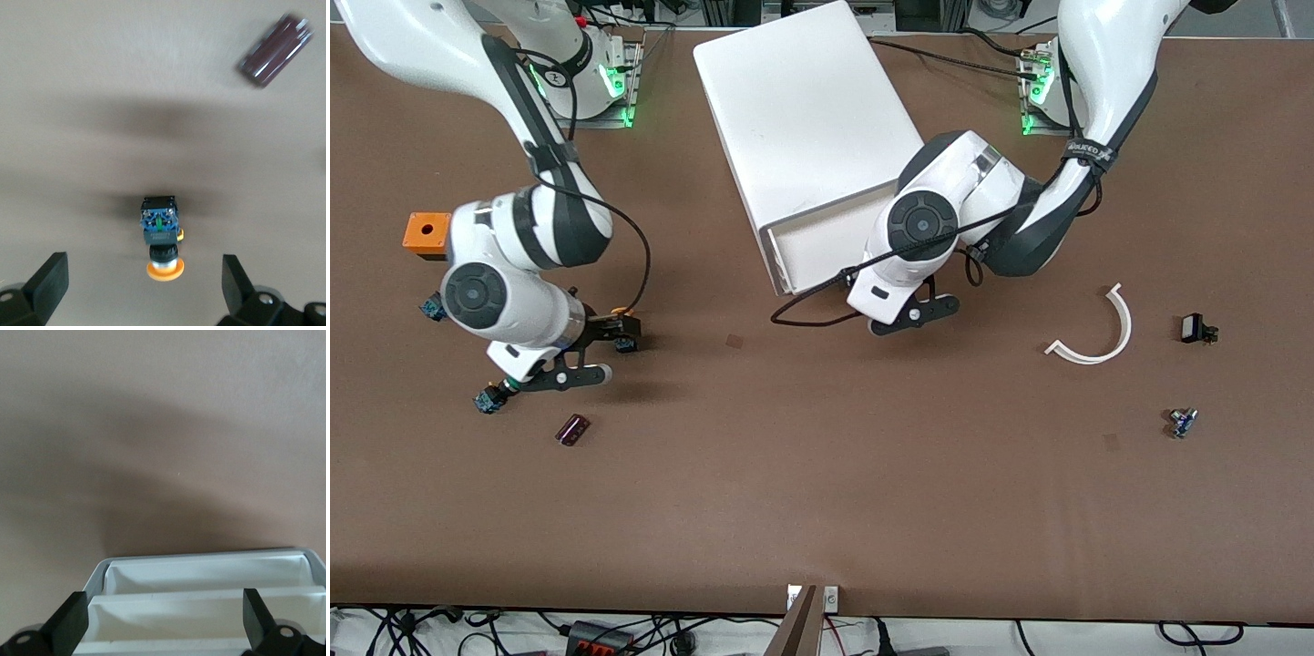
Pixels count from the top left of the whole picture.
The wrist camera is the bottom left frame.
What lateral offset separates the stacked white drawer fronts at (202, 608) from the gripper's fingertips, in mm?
right by 30 mm
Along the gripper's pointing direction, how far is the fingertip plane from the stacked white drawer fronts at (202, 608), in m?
about 0.104 m
